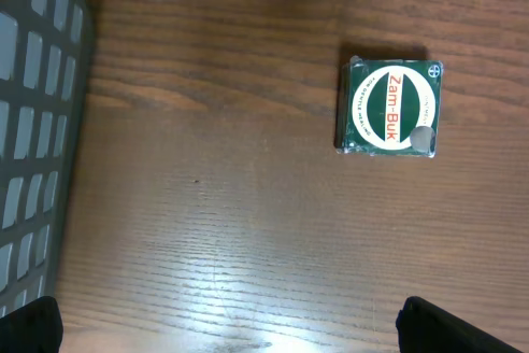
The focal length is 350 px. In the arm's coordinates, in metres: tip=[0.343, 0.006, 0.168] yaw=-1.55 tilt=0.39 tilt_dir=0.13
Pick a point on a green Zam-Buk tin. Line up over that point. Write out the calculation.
Green Zam-Buk tin: pixel (389, 96)
Going straight down, the gripper lands at: (235, 222)
Gap right in the picture ~ 0.103 m
Gap up in the picture ~ 0.091 m
Picture right, in the arm's axes = (cos(yaw), sin(yaw)) = (cos(-1.55), sin(-1.55)) = (0.021, -1.000)
Picture up, in the arm's axes = (-sin(yaw), cos(yaw)) = (1.000, 0.021)
Move = gap right * picture right + gap up * picture up = 0.103 * (0.021, -1.000) + 0.091 * (1.000, 0.021) = (0.093, -0.101) m
Target = tip + move = (0.343, 0.006) + (0.093, -0.101) = (0.436, -0.095) m
Length of the move = sqrt(0.093**2 + (-0.101)**2) = 0.137 m
Lined up before moving (within 0.02 m)? 0.137 >= 0.02, so no
